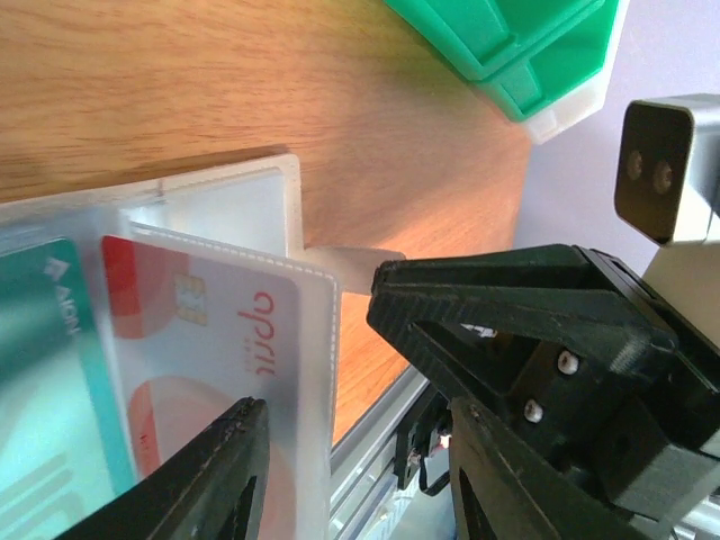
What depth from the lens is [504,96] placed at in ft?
0.89

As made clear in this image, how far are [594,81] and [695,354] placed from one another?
356 millimetres

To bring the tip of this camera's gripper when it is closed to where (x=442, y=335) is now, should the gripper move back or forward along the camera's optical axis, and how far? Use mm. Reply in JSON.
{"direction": "forward", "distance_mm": 66}

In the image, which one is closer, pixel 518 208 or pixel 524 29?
pixel 524 29

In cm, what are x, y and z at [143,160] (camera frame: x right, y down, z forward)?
(-5.5, -2.7, 11.3)

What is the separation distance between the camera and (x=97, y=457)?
0.371 feet

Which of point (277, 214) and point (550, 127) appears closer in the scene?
point (277, 214)

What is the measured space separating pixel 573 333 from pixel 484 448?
0.224 ft

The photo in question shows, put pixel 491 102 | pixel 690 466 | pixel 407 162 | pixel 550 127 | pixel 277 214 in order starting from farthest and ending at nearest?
1. pixel 550 127
2. pixel 491 102
3. pixel 407 162
4. pixel 277 214
5. pixel 690 466

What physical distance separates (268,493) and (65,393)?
2.08 inches

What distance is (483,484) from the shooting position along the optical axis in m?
0.08

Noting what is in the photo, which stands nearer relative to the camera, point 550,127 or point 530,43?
point 530,43

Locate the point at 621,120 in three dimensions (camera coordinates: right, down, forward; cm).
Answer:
(32.5, -17.9, 53.5)

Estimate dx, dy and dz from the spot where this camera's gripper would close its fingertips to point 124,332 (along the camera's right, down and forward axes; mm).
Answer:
(-58, -18, 12)

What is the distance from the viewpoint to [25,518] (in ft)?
0.33

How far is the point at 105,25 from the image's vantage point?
98 mm

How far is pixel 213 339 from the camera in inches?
3.78

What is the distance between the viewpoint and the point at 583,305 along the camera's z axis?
0.435 feet

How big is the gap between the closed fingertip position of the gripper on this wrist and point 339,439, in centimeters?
17.9

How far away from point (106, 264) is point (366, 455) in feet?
0.80

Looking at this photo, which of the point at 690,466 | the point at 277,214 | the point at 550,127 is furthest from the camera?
the point at 550,127

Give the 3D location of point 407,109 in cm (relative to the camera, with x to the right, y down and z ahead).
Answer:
(2.8, -8.5, 23.7)

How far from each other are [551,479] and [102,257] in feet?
0.34

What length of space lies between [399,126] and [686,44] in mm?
461

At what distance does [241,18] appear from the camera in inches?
5.07

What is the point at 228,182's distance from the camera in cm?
13.7

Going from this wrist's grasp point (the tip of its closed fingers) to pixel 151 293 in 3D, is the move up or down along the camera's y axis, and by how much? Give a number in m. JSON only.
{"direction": "up", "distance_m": 0.028}
